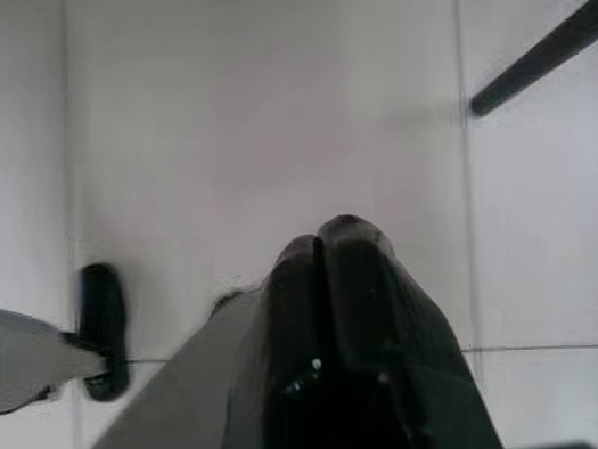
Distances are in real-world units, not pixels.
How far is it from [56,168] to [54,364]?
292 mm

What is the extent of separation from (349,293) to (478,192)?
613 millimetres

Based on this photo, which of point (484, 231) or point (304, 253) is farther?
point (484, 231)

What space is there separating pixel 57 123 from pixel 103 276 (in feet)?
0.747

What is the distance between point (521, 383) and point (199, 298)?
0.439 m

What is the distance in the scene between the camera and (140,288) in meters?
0.631

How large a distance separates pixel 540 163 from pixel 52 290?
68.8 centimetres

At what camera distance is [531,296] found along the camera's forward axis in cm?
62.0

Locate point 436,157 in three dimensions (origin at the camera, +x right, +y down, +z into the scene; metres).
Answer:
(0.186, -0.090, 0.626)

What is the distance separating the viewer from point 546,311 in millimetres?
618

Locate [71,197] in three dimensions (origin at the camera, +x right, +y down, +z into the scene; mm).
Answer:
(-315, -37, 627)

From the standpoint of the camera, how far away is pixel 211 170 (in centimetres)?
63.3

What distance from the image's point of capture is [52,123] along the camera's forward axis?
0.631 metres

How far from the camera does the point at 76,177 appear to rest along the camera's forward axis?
2.059 ft

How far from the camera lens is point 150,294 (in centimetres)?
63.1

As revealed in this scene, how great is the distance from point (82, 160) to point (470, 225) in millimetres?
539

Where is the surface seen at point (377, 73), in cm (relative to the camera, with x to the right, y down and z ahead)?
(10.7, -20.6, 62.7)

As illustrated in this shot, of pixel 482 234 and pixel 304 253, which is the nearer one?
pixel 304 253

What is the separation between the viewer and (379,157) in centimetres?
62.5

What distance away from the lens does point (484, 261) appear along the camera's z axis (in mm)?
623
